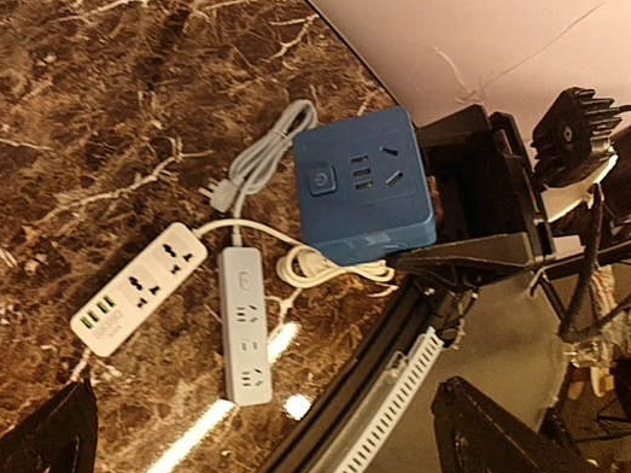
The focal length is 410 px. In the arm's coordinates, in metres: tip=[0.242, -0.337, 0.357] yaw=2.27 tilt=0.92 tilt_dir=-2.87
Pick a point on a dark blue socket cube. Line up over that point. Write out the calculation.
Dark blue socket cube: pixel (361, 182)
Where the gripper would land: (106, 360)
Error right in the picture ≈ 0.066 m
Error up in the picture ≈ 0.086 m
Picture right, in the arm's axes = (cos(yaw), sin(yaw)) = (cos(2.27), sin(2.27)) = (-0.644, 0.765)
Picture up, in the arm's axes = (-sin(yaw), cos(yaw)) = (-0.765, -0.644)
Move = error right × picture right + error up × picture up = 0.066 × (-0.644, 0.765) + 0.086 × (-0.765, -0.644) = (-0.108, -0.005) m
New position = tip + move = (0.242, -0.337) + (-0.108, -0.005) = (0.134, -0.342) m
Distance to move = √((-0.108)² + (-0.005)²) = 0.108 m
Lined up before the move (within 0.02 m)? 0.108 ≥ 0.02, so no
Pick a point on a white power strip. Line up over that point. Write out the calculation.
White power strip: pixel (115, 313)
Where the gripper would land: (106, 360)
Error right in the picture ≈ 0.004 m
Error up in the picture ≈ 0.048 m
Picture right, in the arm's axes = (cos(yaw), sin(yaw)) = (cos(2.27), sin(2.27)) = (-0.644, 0.765)
Picture up, in the arm's axes = (-sin(yaw), cos(yaw)) = (-0.765, -0.644)
Move = error right × picture right + error up × picture up = 0.004 × (-0.644, 0.765) + 0.048 × (-0.765, -0.644) = (-0.039, -0.028) m
New position = tip + move = (0.242, -0.337) + (-0.039, -0.028) = (0.203, -0.365) m
Distance to move = √((-0.039)² + (-0.028)²) = 0.048 m
Lined up before the move (within 0.02 m)? 0.048 ≥ 0.02, so no
